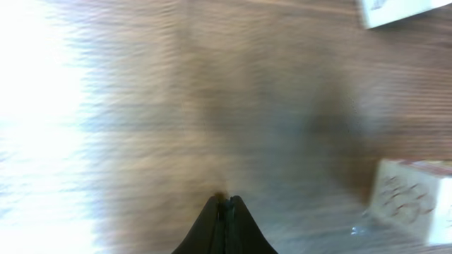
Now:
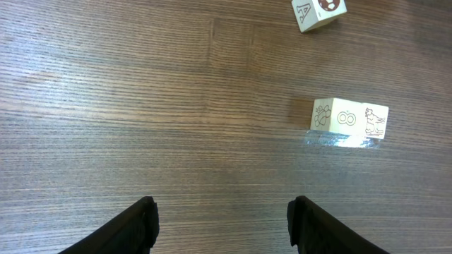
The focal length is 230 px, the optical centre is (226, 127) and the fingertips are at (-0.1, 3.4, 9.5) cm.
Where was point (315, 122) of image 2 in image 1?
[384, 204]
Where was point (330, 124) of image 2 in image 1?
[430, 227]
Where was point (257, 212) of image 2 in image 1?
out of view
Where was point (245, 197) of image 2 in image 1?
out of view
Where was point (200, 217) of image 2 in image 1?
out of view
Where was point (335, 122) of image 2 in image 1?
[439, 225]
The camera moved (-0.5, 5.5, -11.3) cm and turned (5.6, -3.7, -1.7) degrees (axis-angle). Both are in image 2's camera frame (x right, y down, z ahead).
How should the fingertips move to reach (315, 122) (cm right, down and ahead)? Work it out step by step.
Match in image 1: (384, 204)
Lens distortion: small
Corrected for the turn = (384, 204) rotated by (-5.6, 3.7, 1.7) degrees = (411, 240)
Parallax in y = 240 - 122 = 118 px
Pixels from centre = 240 - 127 = 113 px
Depth = (focal length * move down - pixels from centre * move ahead) / parallax = (230 * 5.5 - 113 * (-11.3)) / 118 = (1265 - (-1276.9)) / 118 = 2541.9 / 118 = 21.5 cm
Right of the camera = (x - centre x) * depth / focal length = (315 - 226) * 21.5 / 230 = 8.3 cm
Down from the camera = (y - centre y) * depth / focal length = (122 - 127) * 21.5 / 230 = -0.5 cm
From the fingertips = (right, down, depth) - fingertips = (8.3, -0.5, 21.5) - (-0.1, 3.4, 9.5) = (8.4, -3.9, 12.0) cm
Between the fingers? no
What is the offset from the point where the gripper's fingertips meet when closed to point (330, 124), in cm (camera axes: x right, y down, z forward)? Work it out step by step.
Match in image 1: (430, 227)
Lens distortion: small
Corrected for the turn = (430, 227) rotated by (-5.6, 3.7, 1.7) degrees = (466, 270)
Parallax in y = 270 - 124 = 146 px
Pixels from centre = 270 - 127 = 143 px
Depth = (focal length * move down - pixels from centre * move ahead) / parallax = (230 * 5.5 - 143 * (-11.3)) / 146 = (1265 - (-1615.9)) / 146 = 2880.9 / 146 = 19.7 cm
Right of the camera = (x - centre x) * depth / focal length = (330 - 226) * 19.7 / 230 = 8.9 cm
Down from the camera = (y - centre y) * depth / focal length = (124 - 127) * 19.7 / 230 = -0.3 cm
From the fingertips = (right, down, depth) - fingertips = (8.9, -0.3, 19.7) - (-0.1, 3.4, 9.5) = (9.0, -3.7, 10.2) cm
Between the fingers? no
